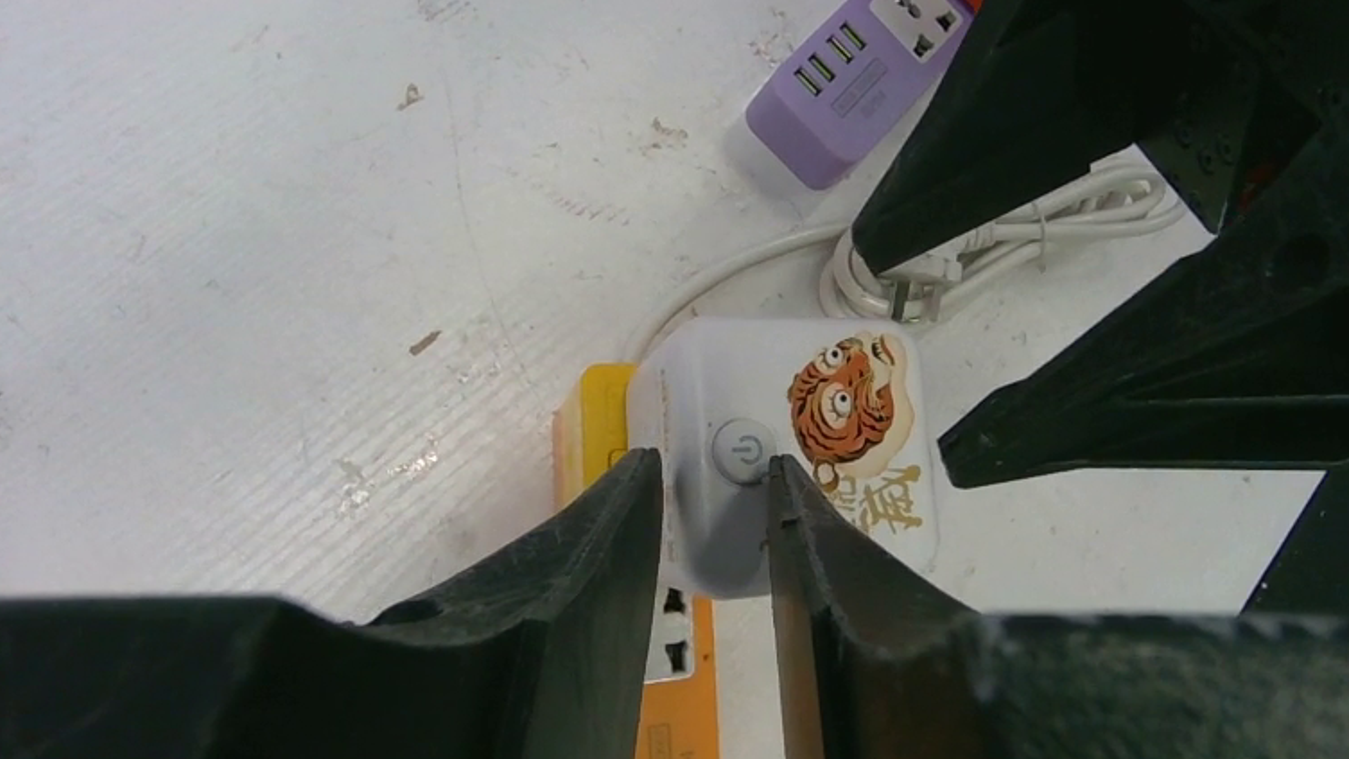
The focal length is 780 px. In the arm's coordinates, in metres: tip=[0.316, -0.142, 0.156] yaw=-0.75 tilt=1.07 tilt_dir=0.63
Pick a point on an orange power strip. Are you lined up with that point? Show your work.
Orange power strip: at (594, 427)
Going straight down, the gripper lands at: (713, 467)
Gap right in the image ≈ -0.015 m
Gap up in the image ≈ 0.012 m
Image right, in the arm's axes = (cos(yaw), sin(yaw)) = (cos(-0.75), sin(-0.75)) = (0.732, -0.682)
Image up, in the arm's axes = (-sin(yaw), cos(yaw)) = (0.682, 0.732)
Move = gap right * image right + gap up * image up = -0.015 * (0.732, -0.682) + 0.012 * (0.682, 0.732) = (-0.003, 0.019) m
New position = tip + move = (0.316, -0.142) + (-0.003, 0.019) = (0.313, -0.123) m
Distance to move = sqrt((-0.003)^2 + 0.019^2) = 0.019 m
Lined up (within 0.02 m)? 0.019 < 0.02, so yes
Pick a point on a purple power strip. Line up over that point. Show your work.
Purple power strip: at (842, 90)
Going straight down, the gripper lands at: (713, 467)
Gap right in the image ≈ 0.086 m
Gap up in the image ≈ 0.155 m
Image right, in the arm's axes = (cos(yaw), sin(yaw)) = (cos(-0.75), sin(-0.75)) = (0.732, -0.682)
Image up, in the arm's axes = (-sin(yaw), cos(yaw)) = (0.682, 0.732)
Move = gap right * image right + gap up * image up = 0.086 * (0.732, -0.682) + 0.155 * (0.682, 0.732) = (0.169, 0.055) m
New position = tip + move = (0.316, -0.142) + (0.169, 0.055) = (0.485, -0.087) m
Distance to move = sqrt(0.169^2 + 0.055^2) = 0.178 m
Lined up to begin with (within 0.02 m)? 0.178 >= 0.02, so no
